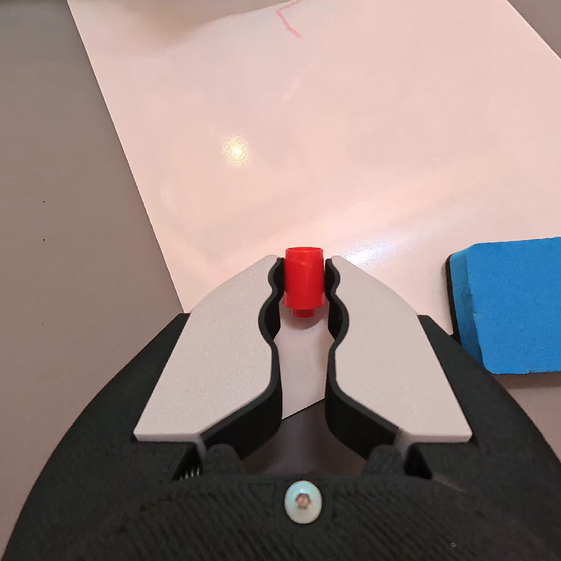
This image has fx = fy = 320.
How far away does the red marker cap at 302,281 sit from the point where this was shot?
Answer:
It's about 0.123 m away.
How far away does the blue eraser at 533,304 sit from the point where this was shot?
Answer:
It's about 0.112 m away.
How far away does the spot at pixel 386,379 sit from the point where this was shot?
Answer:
It's about 0.073 m away.
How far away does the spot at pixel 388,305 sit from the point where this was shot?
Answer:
It's about 0.097 m away.
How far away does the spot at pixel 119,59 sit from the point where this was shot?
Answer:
It's about 0.196 m away.
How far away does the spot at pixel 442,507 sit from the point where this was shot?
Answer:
It's about 0.048 m away.
